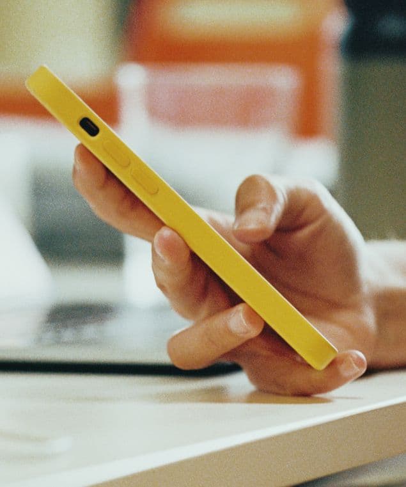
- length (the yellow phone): 14.6 cm
